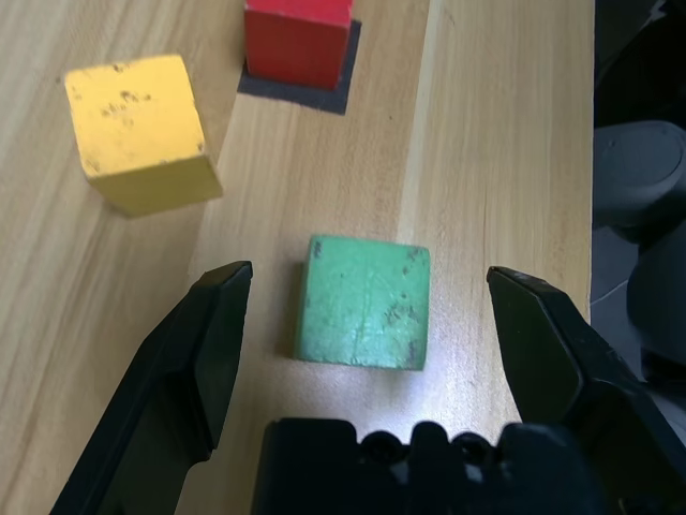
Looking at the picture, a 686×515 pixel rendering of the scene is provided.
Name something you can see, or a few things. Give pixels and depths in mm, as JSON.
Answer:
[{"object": "green block", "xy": [363, 302], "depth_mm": 128}]

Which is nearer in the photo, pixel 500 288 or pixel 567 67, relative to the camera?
pixel 500 288

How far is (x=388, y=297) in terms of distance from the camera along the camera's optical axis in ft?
0.43

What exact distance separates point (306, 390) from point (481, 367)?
0.07 meters

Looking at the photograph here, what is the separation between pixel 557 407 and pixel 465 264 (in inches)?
3.83

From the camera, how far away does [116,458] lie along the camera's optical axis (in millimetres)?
61

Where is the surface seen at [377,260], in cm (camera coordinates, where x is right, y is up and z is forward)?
(1.1, 0.1, 13.2)

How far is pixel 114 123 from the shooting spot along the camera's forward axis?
0.13 metres

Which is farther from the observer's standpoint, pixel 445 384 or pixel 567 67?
pixel 567 67

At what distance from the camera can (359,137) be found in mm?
186

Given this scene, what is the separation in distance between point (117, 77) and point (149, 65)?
0.43 inches

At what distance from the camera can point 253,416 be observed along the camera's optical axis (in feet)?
0.50

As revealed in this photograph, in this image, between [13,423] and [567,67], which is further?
[567,67]

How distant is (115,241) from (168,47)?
0.09m

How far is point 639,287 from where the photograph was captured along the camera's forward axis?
356 millimetres

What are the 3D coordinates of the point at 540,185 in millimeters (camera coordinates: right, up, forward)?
(90, 35, 192)

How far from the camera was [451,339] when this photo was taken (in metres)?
0.17

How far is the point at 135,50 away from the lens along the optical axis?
0.599ft
